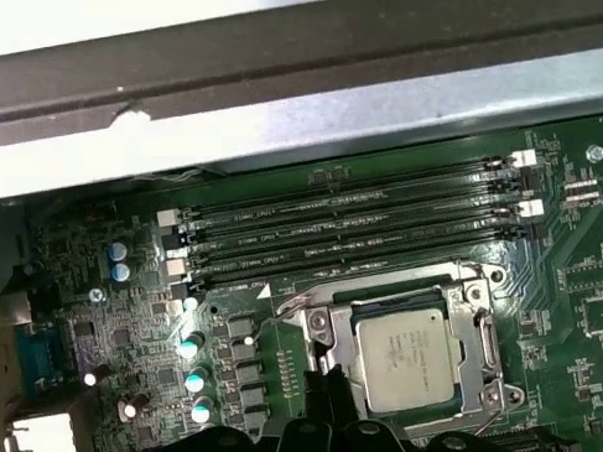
- Compute the depth of pixel x=258, y=52 in camera coordinates.
- 6.4 cm
- Is pixel x=359, y=78 out past 3.4 cm from the camera? Write 1 for yes and 0 for no.
- 1
- How far away does pixel x=45, y=450 sit from the point where this was shot?
- 18.9 cm
- What's the range from the camera to pixel x=540, y=384?
- 22.2 cm
- Please give distance of pixel x=45, y=450 from pixel x=118, y=219.
- 9.6 cm
